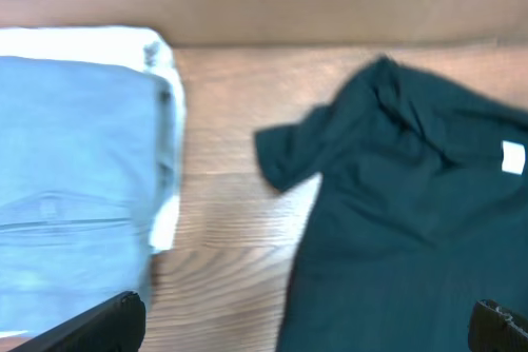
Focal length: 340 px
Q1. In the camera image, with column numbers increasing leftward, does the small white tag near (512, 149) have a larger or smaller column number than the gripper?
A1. smaller

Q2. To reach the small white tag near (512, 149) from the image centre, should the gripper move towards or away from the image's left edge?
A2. away from

